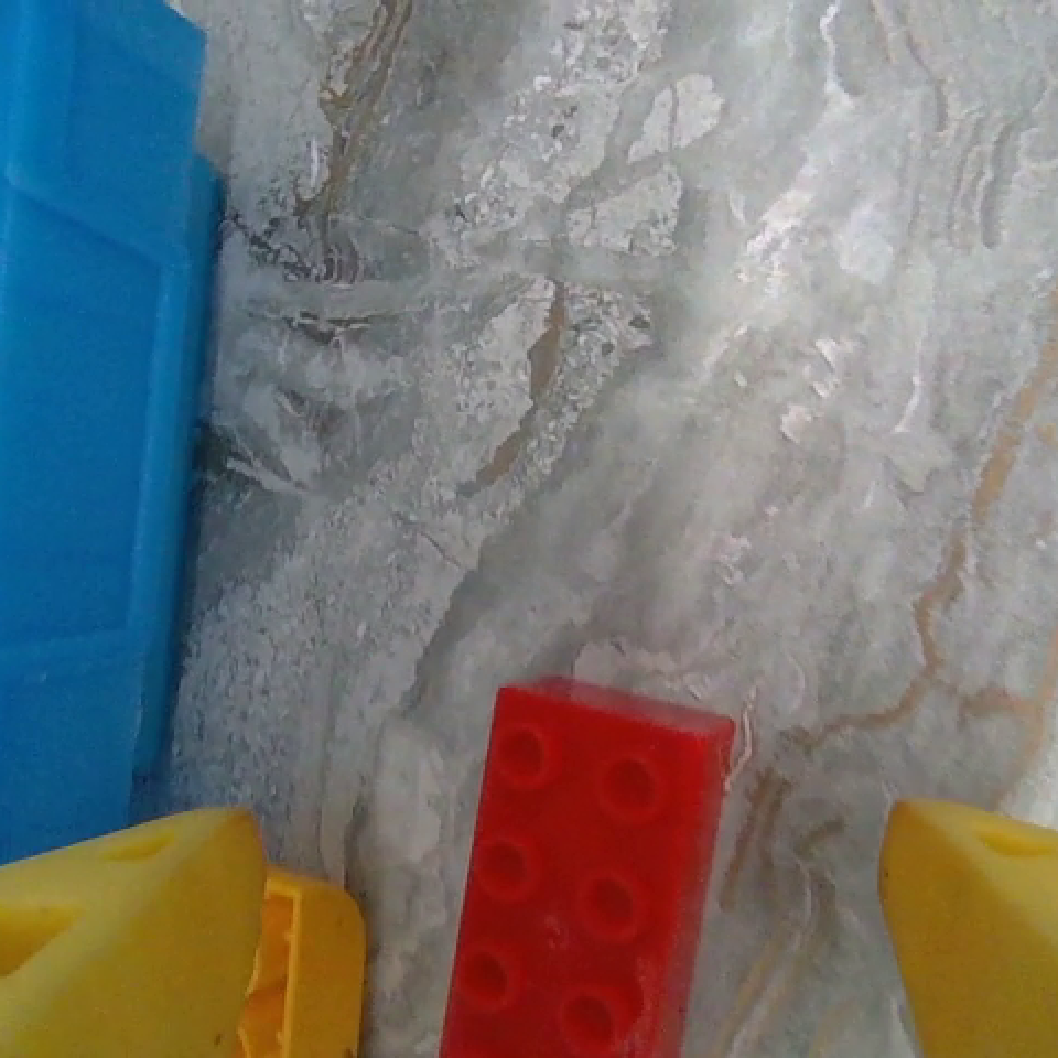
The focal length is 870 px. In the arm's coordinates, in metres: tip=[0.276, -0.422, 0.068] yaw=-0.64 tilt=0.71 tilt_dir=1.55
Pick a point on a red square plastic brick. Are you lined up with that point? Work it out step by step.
Red square plastic brick: at (605, 781)
Going straight down, the gripper lands at: (650, 812)
Error right in the picture ≈ -0.007 m
Error up in the picture ≈ 0.004 m
Picture right, in the arm's axes = (cos(yaw), sin(yaw)) = (cos(-0.64), sin(-0.64)) = (0.802, -0.597)
Picture up, in the arm's axes = (-sin(yaw), cos(yaw)) = (0.597, 0.802)
Move = error right × picture right + error up × picture up = -0.007 × (0.802, -0.597) + 0.004 × (0.597, 0.802) = (-0.003, 0.007) m
New position = tip + move = (0.276, -0.422) + (-0.003, 0.007) = (0.273, -0.415) m
Distance to move = √((-0.003)² + 0.007²) = 0.008 m
Lined up (within 0.02 m)? 0.008 < 0.02, so yes
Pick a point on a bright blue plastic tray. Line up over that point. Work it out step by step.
Bright blue plastic tray: at (42, 115)
Going straight down, the gripper lands at: (650, 812)
Error right in the picture ≈ -0.079 m
Error up in the picture ≈ 0.099 m
Picture right, in the arm's axes = (cos(yaw), sin(yaw)) = (cos(-0.64), sin(-0.64)) = (0.802, -0.597)
Picture up, in the arm's axes = (-sin(yaw), cos(yaw)) = (0.597, 0.802)
Move = error right × picture right + error up × picture up = -0.079 × (0.802, -0.597) + 0.099 × (0.597, 0.802) = (-0.004, 0.127) m
New position = tip + move = (0.276, -0.422) + (-0.004, 0.127) = (0.272, -0.295) m
Distance to move = √((-0.004)² + 0.127²) = 0.127 m
Lined up before the move (within 0.02 m)? 0.127 ≥ 0.02, so no
